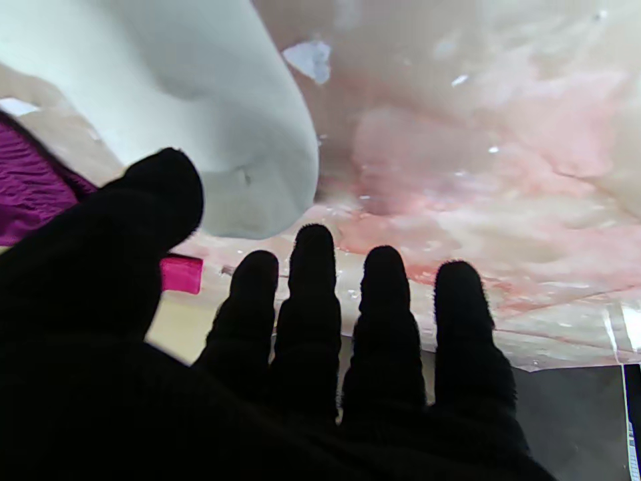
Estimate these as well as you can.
(1) Please tell me the depth of pixel (x=551, y=235) as seen from the camera.
Solution: That's 17.3 cm.
(2) what's the real distance pixel (x=344, y=146) to pixel (x=524, y=332)
Solution: About 29.8 cm.
(3) is pixel (x=344, y=146) nearer to camera compared to pixel (x=557, y=394)
Return a boolean.
Solution: true
